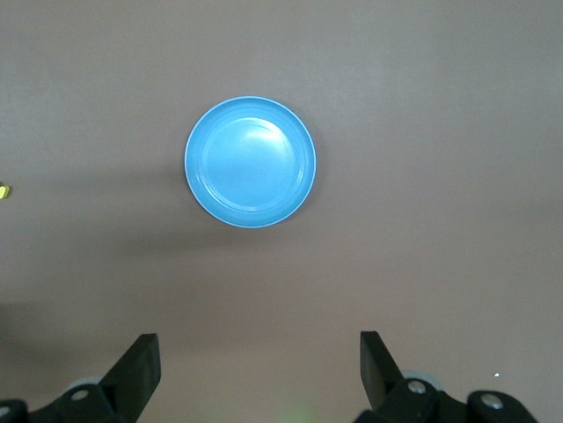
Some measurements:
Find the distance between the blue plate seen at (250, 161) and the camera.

0.530 metres

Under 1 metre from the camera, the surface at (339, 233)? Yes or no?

yes

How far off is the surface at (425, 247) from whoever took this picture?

0.579 metres

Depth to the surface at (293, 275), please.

0.581 metres

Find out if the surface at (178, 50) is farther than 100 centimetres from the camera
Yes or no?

no

